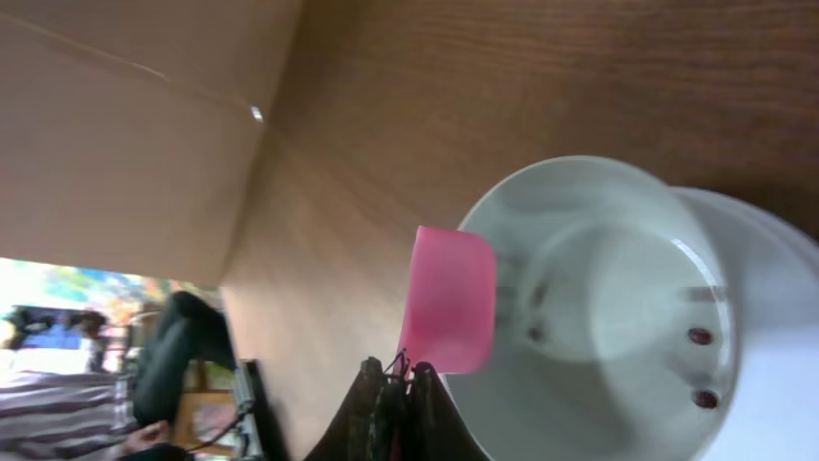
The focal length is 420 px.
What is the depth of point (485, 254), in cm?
11.7
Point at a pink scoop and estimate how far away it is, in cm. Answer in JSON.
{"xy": [448, 331], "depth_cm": 10.7}
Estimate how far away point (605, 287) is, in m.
0.178
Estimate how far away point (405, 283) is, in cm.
36.9
